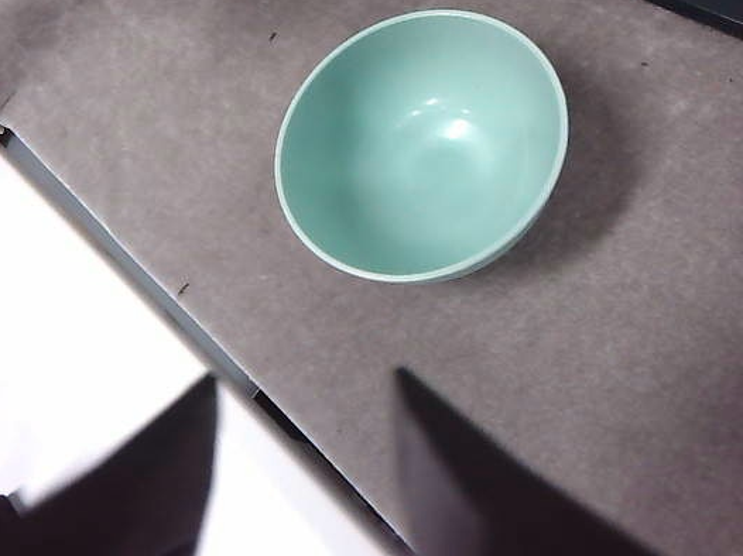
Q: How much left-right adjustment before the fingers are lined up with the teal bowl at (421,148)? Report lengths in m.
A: 0.058m to the right
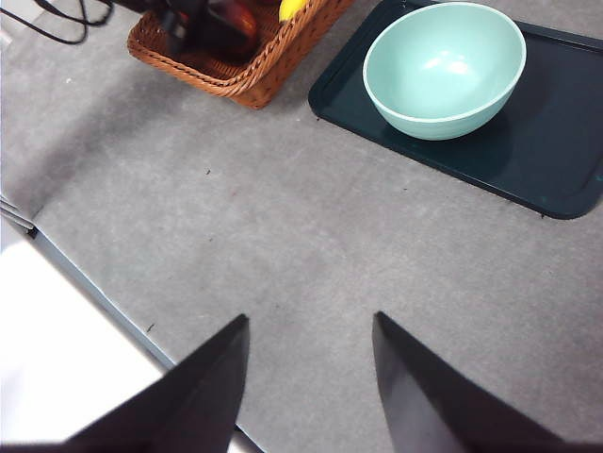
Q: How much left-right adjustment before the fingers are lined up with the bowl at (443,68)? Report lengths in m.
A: 0.121m to the right
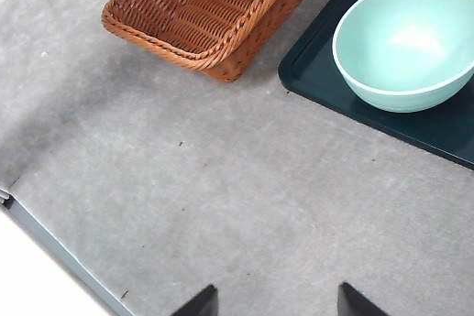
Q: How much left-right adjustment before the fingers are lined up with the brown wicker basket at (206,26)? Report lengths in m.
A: 0.080m to the left
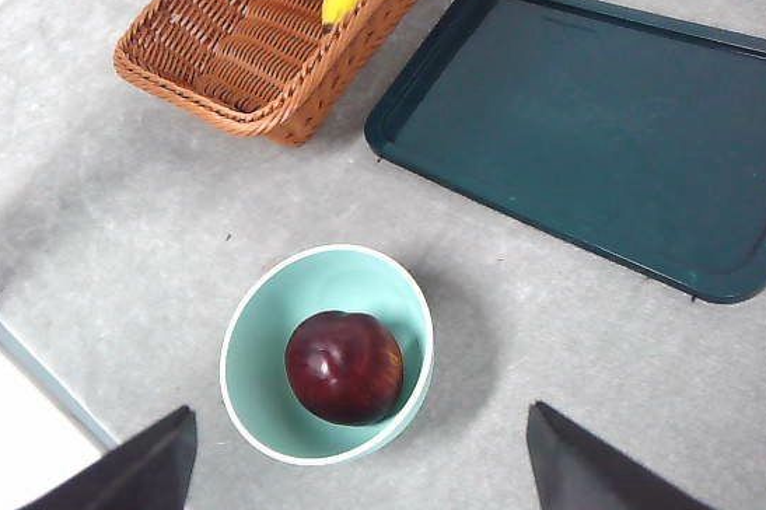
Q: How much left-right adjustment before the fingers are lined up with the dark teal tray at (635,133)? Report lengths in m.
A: 0.163m to the right
